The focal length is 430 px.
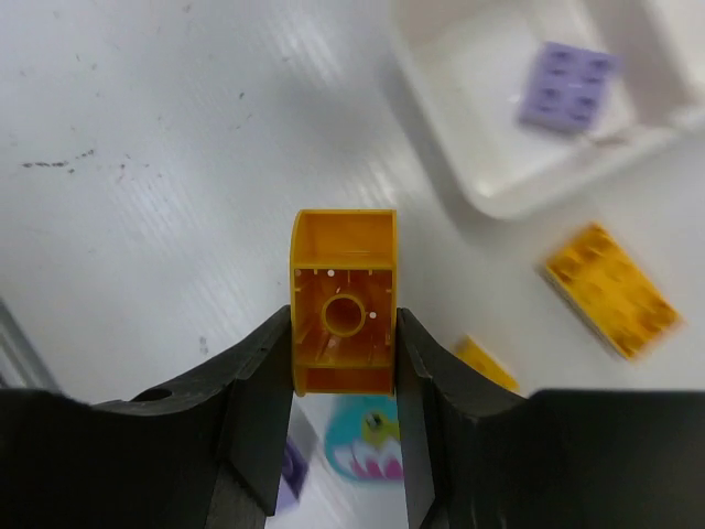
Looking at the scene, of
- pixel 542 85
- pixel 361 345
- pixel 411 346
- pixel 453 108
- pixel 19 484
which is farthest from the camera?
pixel 453 108

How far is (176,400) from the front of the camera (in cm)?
7.0

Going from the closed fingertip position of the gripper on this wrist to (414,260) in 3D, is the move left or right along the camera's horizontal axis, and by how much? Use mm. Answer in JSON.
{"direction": "right", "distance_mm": 33}

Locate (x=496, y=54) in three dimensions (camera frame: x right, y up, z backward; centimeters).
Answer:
(6.5, 10.1, -20.9)

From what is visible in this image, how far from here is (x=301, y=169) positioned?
22.0 centimetres

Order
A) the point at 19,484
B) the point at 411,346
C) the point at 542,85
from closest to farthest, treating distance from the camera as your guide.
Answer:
the point at 19,484, the point at 411,346, the point at 542,85

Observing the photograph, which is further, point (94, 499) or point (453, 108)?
point (453, 108)

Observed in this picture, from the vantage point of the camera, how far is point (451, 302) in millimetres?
222

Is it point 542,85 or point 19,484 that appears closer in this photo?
point 19,484

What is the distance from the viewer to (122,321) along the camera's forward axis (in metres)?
0.232

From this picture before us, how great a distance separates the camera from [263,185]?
0.222 meters

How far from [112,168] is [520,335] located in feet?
0.753

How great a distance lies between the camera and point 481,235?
21.8 centimetres

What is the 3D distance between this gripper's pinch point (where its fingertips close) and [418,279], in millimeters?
81

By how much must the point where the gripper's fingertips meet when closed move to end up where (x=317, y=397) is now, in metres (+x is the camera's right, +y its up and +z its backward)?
(-0.018, -0.053, -0.081)

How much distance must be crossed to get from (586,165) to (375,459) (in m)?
0.156

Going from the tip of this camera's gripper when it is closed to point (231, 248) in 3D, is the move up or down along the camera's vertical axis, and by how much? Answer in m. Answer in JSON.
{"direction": "up", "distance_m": 0.026}

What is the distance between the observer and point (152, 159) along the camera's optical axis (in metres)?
0.224

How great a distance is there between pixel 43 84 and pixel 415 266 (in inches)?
8.51

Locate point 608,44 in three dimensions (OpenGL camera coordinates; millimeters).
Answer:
(117, 103, -204)

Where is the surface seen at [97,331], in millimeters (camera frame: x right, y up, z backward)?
(-144, -38, -233)

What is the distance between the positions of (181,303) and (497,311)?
16.6cm

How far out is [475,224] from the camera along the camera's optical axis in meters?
0.218

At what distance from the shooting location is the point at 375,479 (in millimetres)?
200

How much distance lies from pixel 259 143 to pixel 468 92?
108mm

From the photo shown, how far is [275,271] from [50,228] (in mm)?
125

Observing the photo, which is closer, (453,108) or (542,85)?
(542,85)
